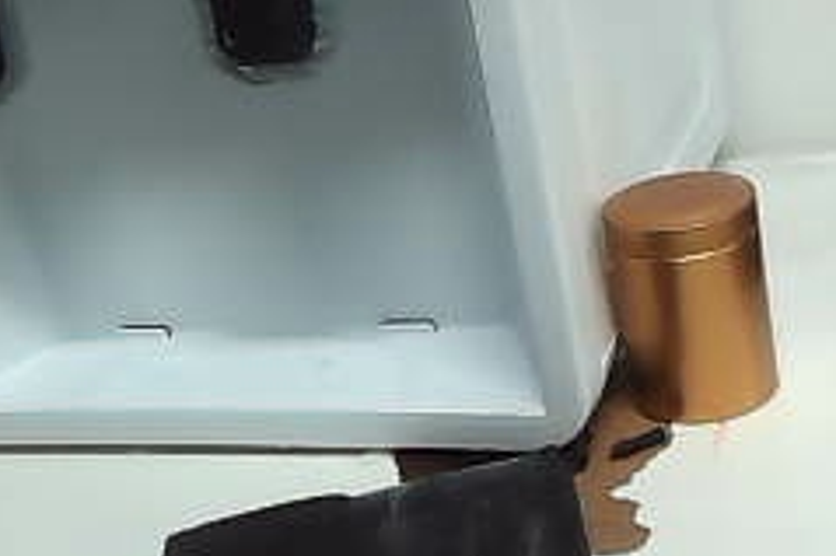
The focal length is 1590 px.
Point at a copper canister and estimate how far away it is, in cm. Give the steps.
Pixel: (680, 232)
Edge pixels: (672, 175), (705, 421)
Apparent size = sqrt((705 - 672)^2 + (421 - 175)^2) = 248 px
Physical size ≈ 7.3 cm
Distance from the camera = focal length * physical size / apparent size = 1590 * 7.3 / 248 = 46.8 cm
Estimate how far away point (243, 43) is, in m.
0.43
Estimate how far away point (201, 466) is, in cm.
50.2
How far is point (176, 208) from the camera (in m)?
0.52
